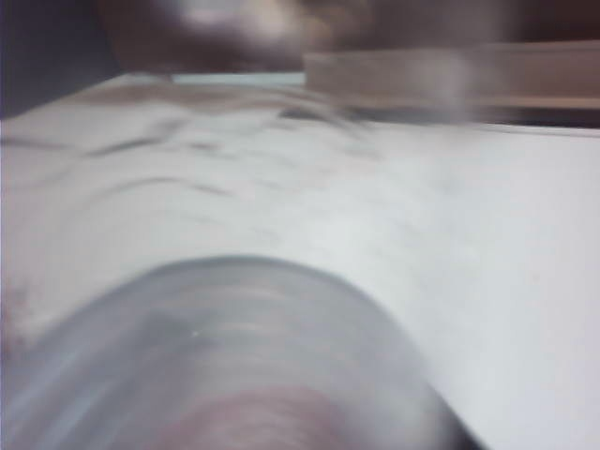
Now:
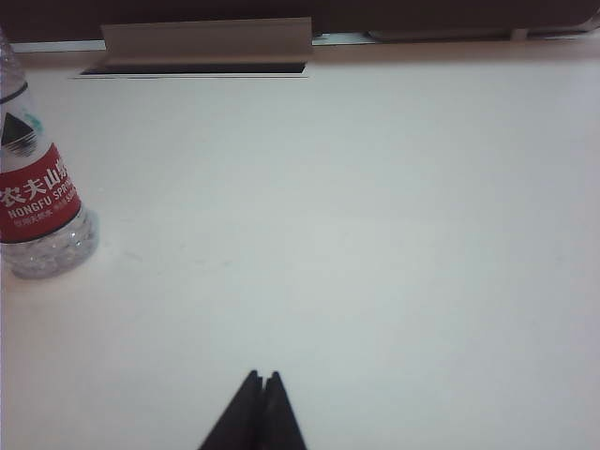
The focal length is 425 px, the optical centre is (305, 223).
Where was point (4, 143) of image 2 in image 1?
out of view
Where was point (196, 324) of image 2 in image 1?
out of view
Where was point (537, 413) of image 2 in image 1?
out of view
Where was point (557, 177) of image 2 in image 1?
out of view
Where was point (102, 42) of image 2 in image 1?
[297, 74]
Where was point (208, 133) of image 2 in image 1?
[528, 250]
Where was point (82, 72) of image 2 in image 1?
[276, 113]
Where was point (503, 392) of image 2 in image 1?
out of view
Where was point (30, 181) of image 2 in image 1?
out of view
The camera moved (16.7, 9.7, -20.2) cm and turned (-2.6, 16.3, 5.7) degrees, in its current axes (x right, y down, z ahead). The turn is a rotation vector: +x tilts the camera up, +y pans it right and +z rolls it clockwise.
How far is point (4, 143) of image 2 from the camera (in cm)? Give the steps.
Same point in image 1: out of view, so can't triangulate
Depth ≈ 25.0 cm
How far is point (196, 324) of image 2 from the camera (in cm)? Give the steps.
Same point in image 1: out of view, so can't triangulate
Depth ≈ 26.1 cm
